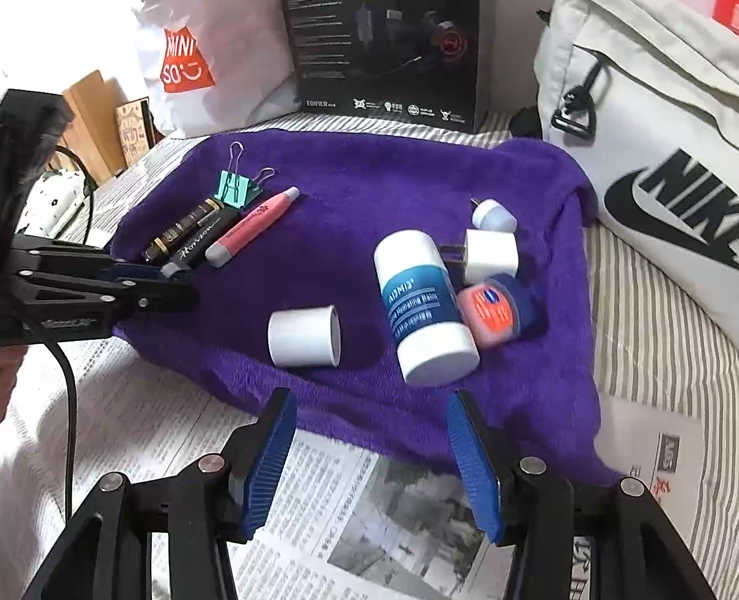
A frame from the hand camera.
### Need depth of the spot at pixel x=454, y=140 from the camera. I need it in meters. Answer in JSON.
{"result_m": 0.317}

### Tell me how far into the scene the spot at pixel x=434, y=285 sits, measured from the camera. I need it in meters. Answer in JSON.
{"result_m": 0.162}

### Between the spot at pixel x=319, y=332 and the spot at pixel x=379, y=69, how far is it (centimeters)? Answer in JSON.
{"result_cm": 29.2}

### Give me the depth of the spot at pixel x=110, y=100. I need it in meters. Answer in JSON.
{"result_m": 0.596}

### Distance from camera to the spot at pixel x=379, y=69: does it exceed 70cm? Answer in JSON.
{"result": false}

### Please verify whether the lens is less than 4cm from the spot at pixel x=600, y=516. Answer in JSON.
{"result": false}

